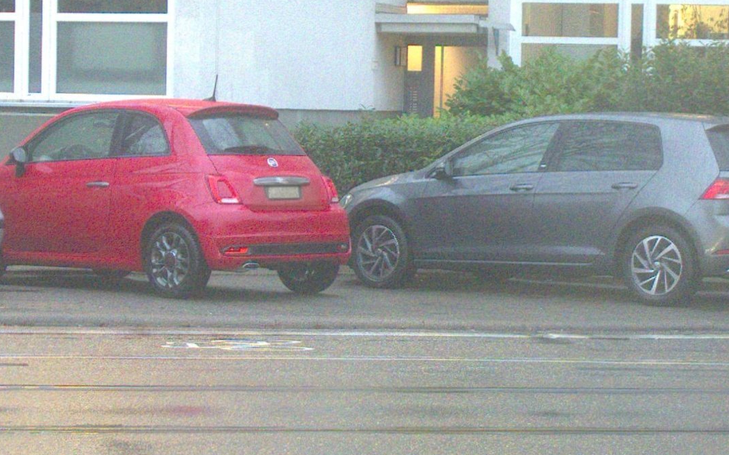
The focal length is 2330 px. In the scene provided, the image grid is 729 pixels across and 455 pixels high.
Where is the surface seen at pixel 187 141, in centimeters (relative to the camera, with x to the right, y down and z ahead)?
(-133, -64, 1742)

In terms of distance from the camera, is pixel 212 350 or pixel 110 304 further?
pixel 110 304

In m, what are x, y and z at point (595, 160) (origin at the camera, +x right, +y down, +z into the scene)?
(1.78, -0.51, 17.97)

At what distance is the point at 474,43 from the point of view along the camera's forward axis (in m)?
32.1

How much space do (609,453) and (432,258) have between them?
349 inches

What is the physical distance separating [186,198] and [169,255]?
436mm

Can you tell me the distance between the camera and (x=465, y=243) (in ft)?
60.8

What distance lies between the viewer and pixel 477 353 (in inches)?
557

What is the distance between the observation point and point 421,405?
11.2 m

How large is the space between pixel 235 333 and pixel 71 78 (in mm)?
11024

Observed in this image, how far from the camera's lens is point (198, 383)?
468 inches

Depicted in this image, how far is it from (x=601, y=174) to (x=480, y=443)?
8.08m

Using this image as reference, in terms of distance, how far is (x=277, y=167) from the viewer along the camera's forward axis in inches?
684

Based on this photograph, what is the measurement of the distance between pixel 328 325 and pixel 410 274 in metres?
3.43

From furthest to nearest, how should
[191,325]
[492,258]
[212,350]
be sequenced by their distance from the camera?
1. [492,258]
2. [191,325]
3. [212,350]

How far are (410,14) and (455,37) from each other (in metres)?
1.44

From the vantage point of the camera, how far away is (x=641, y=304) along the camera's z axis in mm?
17702

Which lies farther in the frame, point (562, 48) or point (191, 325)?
point (562, 48)

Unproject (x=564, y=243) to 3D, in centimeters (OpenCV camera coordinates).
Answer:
(154, 13, 1804)

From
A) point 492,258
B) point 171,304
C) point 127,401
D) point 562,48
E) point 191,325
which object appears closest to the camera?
point 127,401

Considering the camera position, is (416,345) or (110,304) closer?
(416,345)

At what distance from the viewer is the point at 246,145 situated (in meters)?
17.4

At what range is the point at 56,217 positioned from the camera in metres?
18.2
